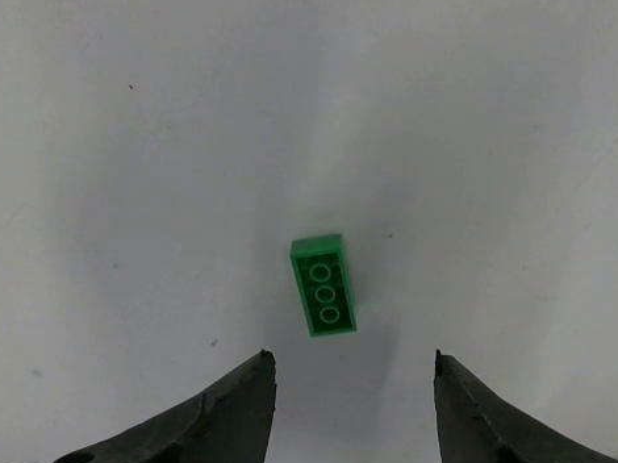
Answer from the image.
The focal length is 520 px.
For alignment with the green brick, would you move the gripper left or right?
Answer: Left
Would the gripper still be short of the green brick after advancing 2.7 inches in the direction it points?
Answer: No
